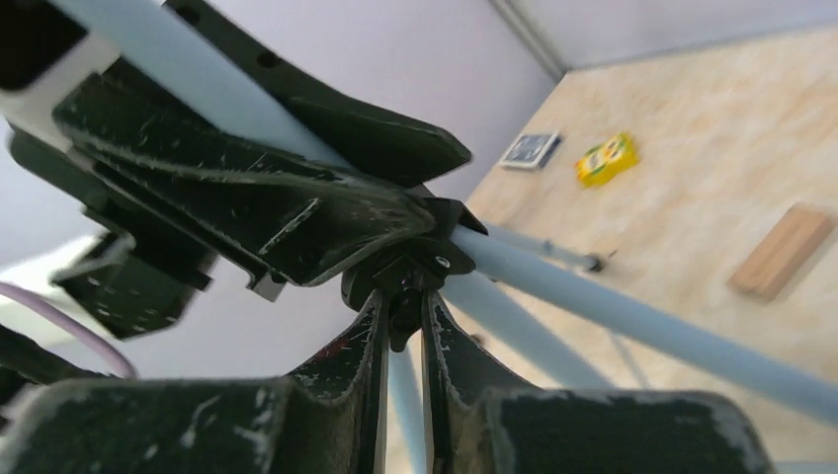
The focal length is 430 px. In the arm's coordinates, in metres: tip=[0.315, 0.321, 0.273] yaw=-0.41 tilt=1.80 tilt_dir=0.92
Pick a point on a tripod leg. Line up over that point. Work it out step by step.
Tripod leg: at (743, 362)
Going straight down, the gripper lands at: (407, 298)
Offset right in the picture ≈ 0.071 m
Offset up in the picture ≈ -0.020 m
Picture right, in the arm's axes = (cos(yaw), sin(yaw)) = (cos(-0.41), sin(-0.41)) = (0.917, -0.399)
Picture up, in the arm's axes = (-sin(yaw), cos(yaw)) = (0.399, 0.917)
Move = offset right × picture right + offset up × picture up = 0.071 × (0.917, -0.399) + (-0.020) × (0.399, 0.917) = (0.057, -0.047) m
Target = tip + move = (0.315, 0.321) + (0.057, -0.047) = (0.372, 0.274) m
Length of the move = √(0.057² + (-0.047)²) = 0.074 m
Lined up before moving (within 0.02 m)? 0.074 ≥ 0.02, so no
